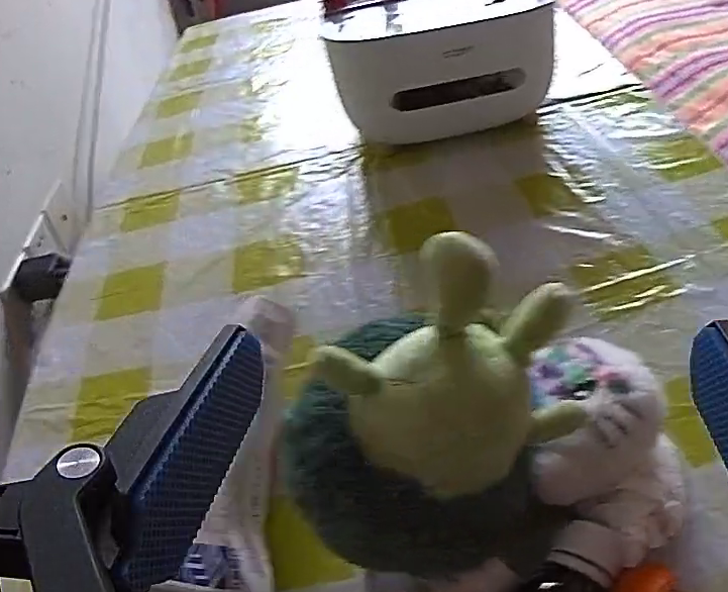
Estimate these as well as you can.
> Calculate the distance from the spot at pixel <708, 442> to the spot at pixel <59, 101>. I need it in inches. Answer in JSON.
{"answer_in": 39.1}
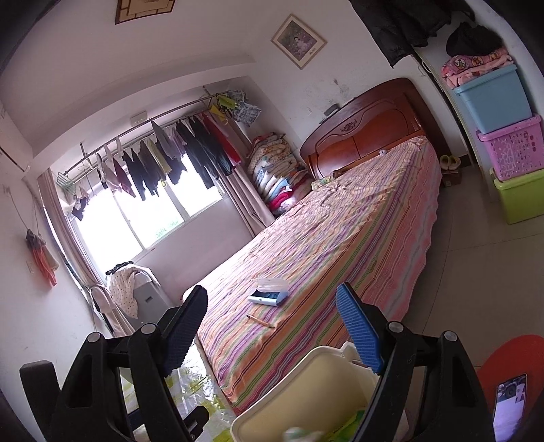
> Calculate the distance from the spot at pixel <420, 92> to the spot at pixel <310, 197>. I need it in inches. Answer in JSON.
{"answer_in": 61.7}
